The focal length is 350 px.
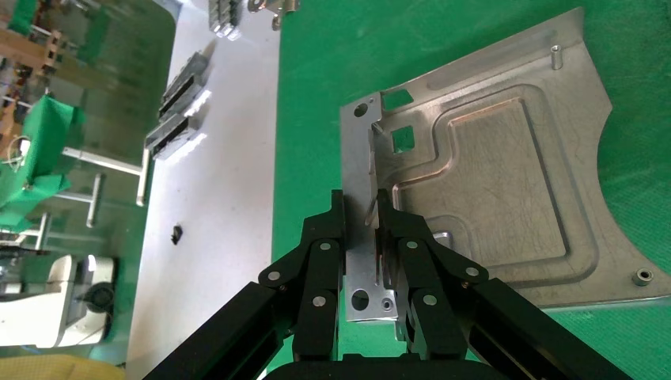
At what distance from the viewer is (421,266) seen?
11.0 cm

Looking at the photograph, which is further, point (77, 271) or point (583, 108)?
point (77, 271)

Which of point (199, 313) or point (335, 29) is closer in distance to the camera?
point (335, 29)

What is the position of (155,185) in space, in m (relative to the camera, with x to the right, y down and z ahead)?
(-0.344, -0.016, 0.651)

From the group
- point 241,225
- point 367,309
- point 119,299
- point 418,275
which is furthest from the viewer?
point 119,299

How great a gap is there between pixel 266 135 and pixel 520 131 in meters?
0.369

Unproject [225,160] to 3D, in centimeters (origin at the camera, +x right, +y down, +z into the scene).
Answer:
(-16.8, -5.2, 52.3)

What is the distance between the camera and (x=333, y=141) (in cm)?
23.7

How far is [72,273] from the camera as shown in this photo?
2.240 m

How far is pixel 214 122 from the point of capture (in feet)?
1.894

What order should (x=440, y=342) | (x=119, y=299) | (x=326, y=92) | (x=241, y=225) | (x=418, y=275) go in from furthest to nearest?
(x=119, y=299) > (x=241, y=225) > (x=326, y=92) > (x=418, y=275) > (x=440, y=342)

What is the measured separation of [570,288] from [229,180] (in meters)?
0.448

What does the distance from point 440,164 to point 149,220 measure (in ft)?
1.973

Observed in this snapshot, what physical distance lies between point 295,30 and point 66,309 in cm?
263.1

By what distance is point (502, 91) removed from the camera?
0.170 metres

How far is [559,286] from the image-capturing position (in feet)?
0.446

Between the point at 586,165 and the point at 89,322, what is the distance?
8.985 feet

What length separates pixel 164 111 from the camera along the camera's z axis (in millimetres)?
686

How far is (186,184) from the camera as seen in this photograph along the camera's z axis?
1.893 ft

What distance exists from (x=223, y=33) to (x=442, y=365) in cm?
69.6

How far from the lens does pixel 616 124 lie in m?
0.142

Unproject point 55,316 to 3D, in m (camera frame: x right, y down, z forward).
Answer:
(-1.768, 0.769, 2.148)
